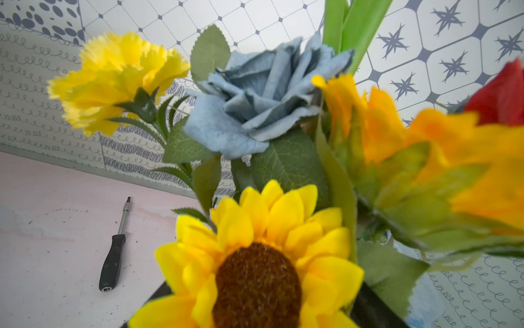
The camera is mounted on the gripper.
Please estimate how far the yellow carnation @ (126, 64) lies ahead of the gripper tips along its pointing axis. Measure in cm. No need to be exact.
That'd be 4 centimetres.
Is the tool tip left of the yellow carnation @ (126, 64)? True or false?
False
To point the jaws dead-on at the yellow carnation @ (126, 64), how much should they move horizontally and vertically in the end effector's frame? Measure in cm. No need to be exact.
Shift 7 centimetres left and 9 centimetres up.
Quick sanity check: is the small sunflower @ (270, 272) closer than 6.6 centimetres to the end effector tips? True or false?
True
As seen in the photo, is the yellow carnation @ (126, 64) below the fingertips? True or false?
False.
